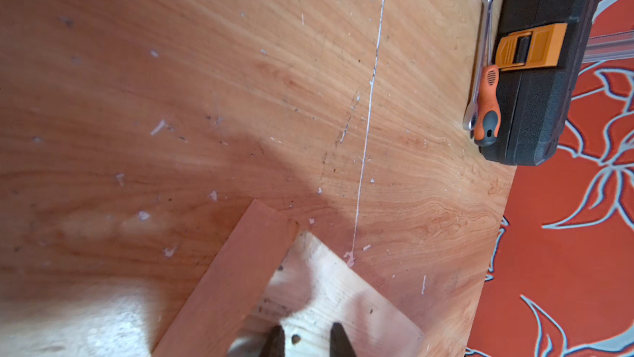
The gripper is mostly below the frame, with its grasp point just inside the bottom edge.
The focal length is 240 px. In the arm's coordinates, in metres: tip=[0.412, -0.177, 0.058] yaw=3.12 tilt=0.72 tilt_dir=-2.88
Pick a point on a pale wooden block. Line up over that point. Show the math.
Pale wooden block: at (328, 285)
Going straight down, the gripper lands at: (297, 328)
Offset right in the picture ~ 0.019 m
Offset up in the picture ~ 0.010 m
Picture right, in the arm's axes = (cos(yaw), sin(yaw)) = (cos(3.12), sin(3.12)) = (-1.000, 0.022)
Picture up, in the arm's axes = (-sin(yaw), cos(yaw)) = (-0.022, -1.000)
Move = offset right * picture right + offset up * picture up = 0.019 * (-1.000, 0.022) + 0.010 * (-0.022, -1.000) = (-0.019, -0.010) m
Goal = tip + move = (0.412, -0.177) + (-0.019, -0.010) = (0.393, -0.187) m
Distance to move = sqrt((-0.019)**2 + (-0.010)**2) = 0.021 m
Lined up before the move (within 0.02 m)? 0.021 >= 0.02, so no
